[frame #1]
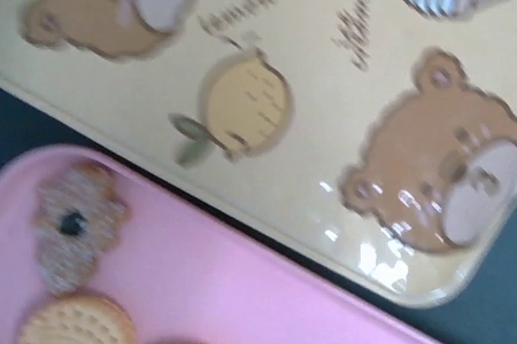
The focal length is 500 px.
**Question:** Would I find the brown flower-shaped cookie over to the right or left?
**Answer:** left

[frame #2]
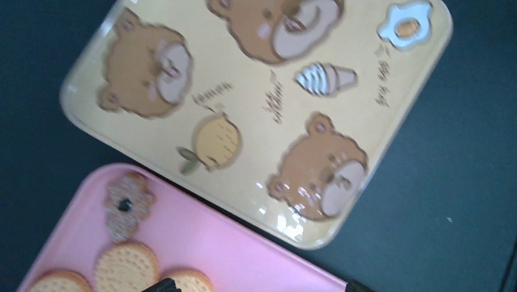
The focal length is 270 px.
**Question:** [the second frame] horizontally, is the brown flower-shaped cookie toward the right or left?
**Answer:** left

